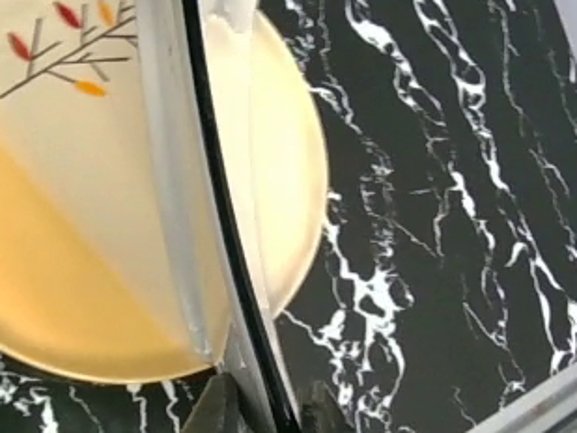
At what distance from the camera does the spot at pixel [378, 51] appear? 17.1 in or so.
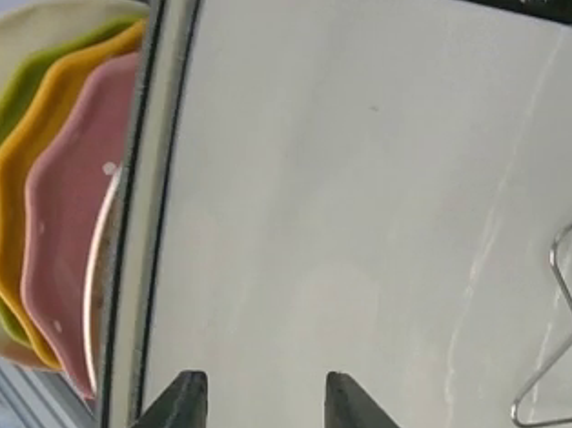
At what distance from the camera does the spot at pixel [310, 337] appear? 8.4 in or so.
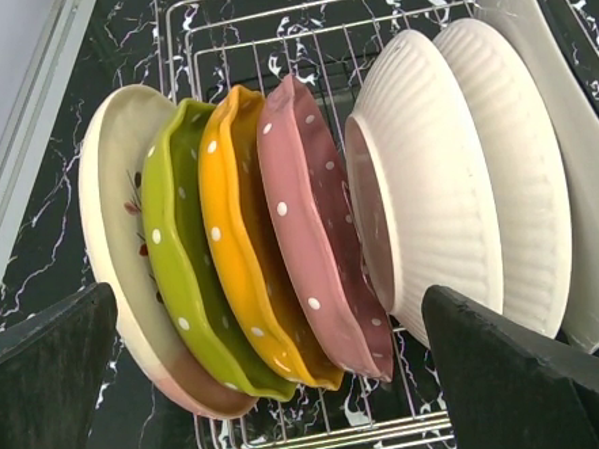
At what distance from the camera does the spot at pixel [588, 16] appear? 21.0 in or so.
